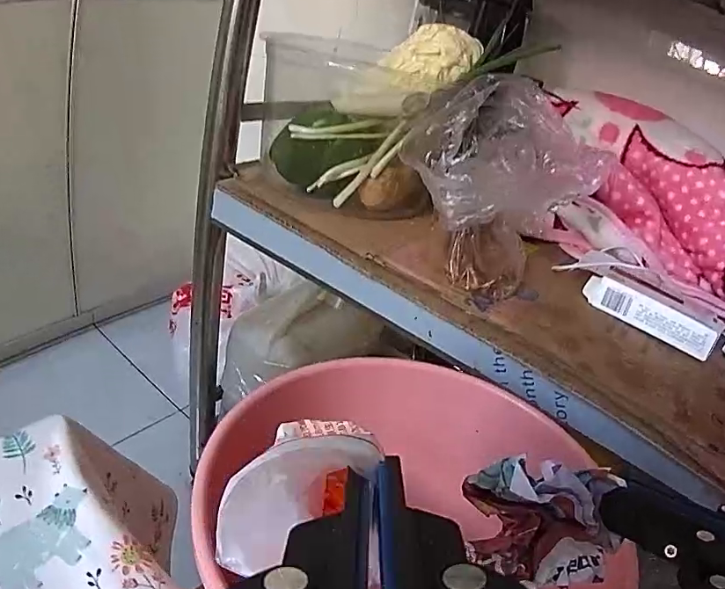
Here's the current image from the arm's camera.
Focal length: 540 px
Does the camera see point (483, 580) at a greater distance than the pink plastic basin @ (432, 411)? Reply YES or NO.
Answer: NO
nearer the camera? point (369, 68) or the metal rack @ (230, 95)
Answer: Point (369, 68)
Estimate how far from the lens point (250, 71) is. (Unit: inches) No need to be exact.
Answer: 22 inches
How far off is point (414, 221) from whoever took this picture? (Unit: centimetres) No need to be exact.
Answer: 52 centimetres
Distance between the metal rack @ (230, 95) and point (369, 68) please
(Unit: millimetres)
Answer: 168 millimetres
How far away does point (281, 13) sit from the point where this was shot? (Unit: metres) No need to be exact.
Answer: 0.95 metres
